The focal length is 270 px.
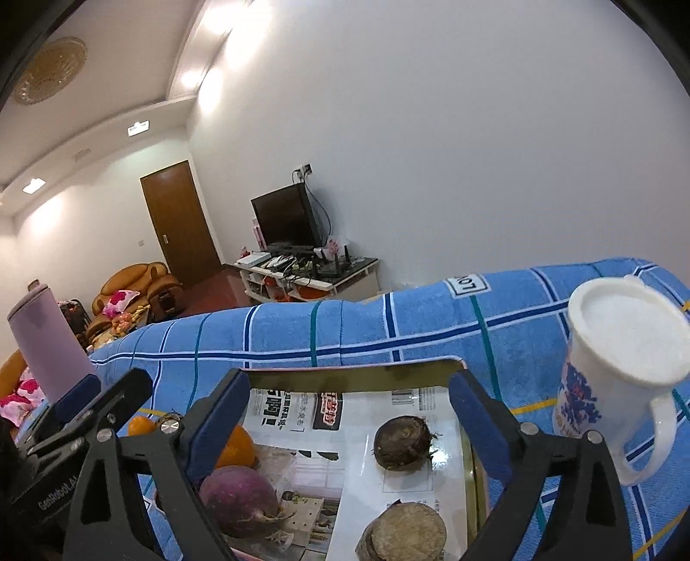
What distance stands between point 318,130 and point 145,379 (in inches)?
65.90

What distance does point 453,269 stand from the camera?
1224 mm

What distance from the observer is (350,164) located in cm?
136.0

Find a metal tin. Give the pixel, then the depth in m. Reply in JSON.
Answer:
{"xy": [353, 373], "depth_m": 0.199}

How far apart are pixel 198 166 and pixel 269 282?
2884 mm

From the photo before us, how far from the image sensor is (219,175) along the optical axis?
2.78 meters

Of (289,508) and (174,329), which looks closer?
(289,508)

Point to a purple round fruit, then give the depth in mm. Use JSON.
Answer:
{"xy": [239, 500], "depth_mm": 109}

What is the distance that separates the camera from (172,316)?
277.2 cm

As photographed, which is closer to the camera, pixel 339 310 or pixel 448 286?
pixel 448 286

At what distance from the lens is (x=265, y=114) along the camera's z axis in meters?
1.64

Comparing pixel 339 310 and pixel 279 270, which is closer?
pixel 339 310

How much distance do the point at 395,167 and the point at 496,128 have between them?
0.55 m

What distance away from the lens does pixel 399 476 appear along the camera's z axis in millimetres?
148

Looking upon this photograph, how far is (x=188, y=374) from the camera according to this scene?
272 millimetres

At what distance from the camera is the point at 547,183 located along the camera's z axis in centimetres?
70.5

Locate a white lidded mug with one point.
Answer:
[621,370]

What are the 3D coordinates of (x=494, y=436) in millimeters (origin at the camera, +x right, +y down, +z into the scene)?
(47, 44, 67)

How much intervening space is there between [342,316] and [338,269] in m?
1.19

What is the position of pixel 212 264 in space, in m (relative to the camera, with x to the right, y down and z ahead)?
(-2.331, -0.573, 4.085)
